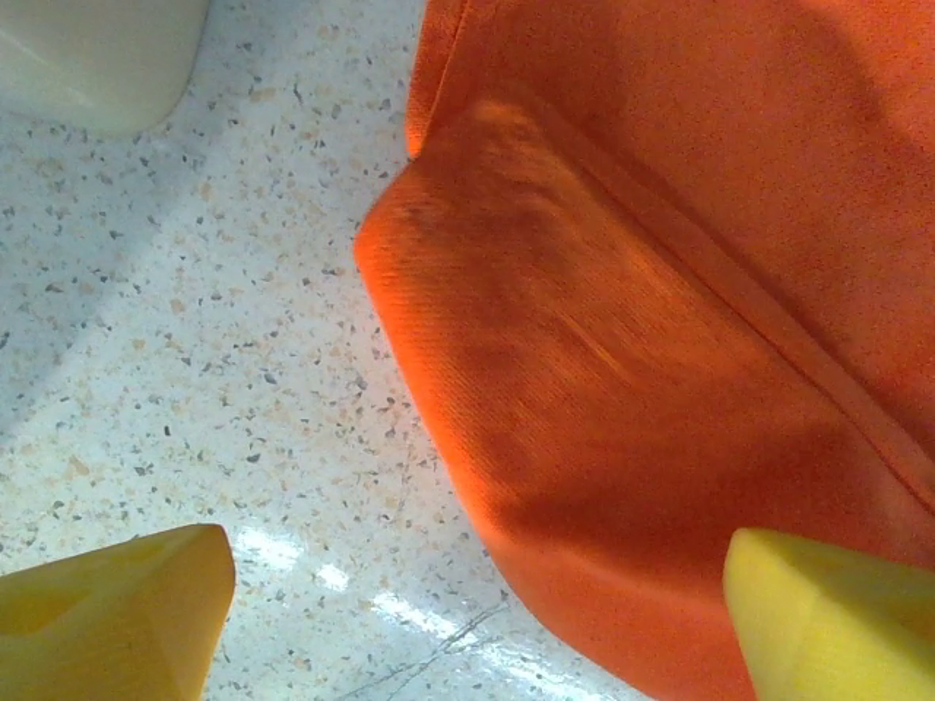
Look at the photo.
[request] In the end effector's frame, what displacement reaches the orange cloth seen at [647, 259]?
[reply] Right 4.7cm; up 2.4cm; forward 8.5cm
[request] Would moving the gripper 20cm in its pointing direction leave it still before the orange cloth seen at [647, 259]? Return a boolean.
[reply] False
